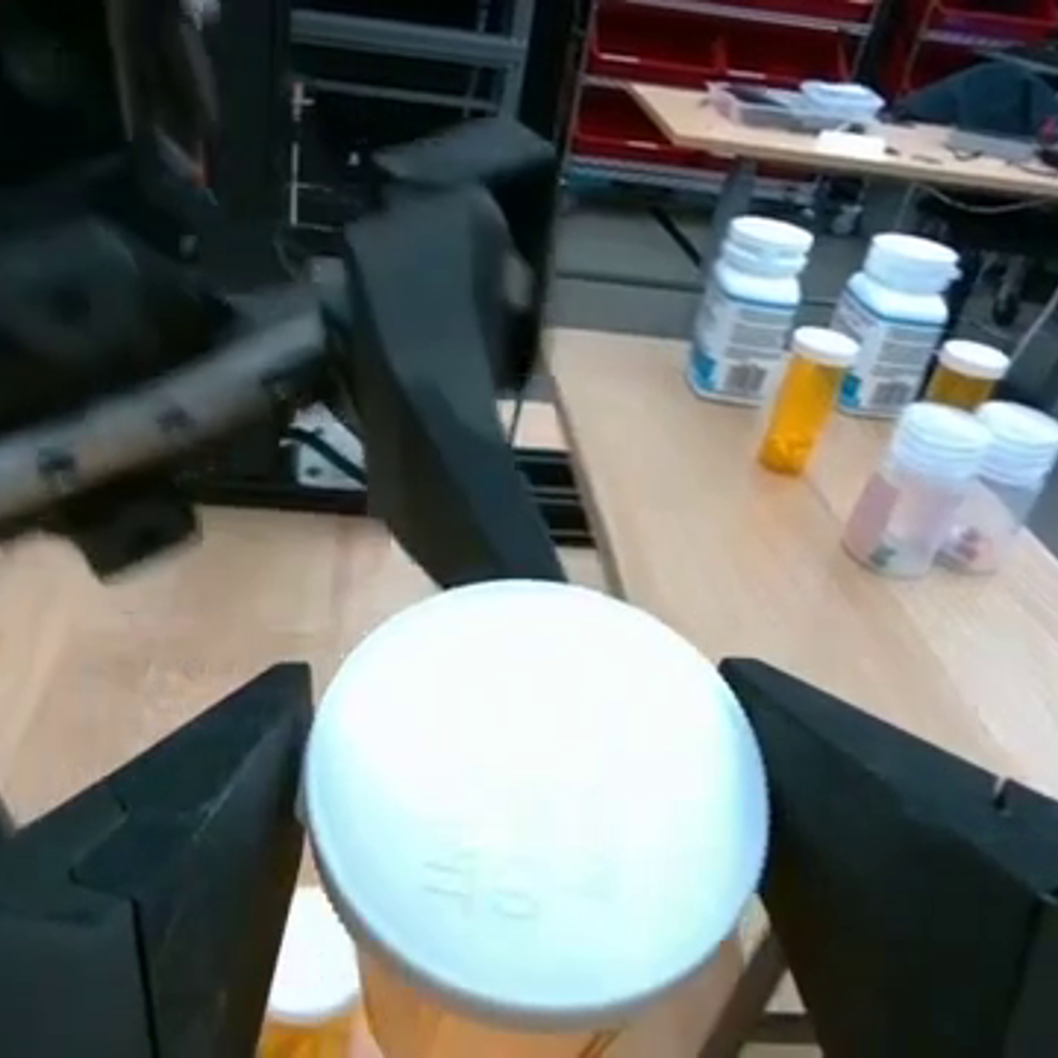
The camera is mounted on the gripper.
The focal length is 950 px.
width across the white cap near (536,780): 4.4cm.
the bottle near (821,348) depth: 39.5cm.
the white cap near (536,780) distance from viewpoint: 9.1cm.
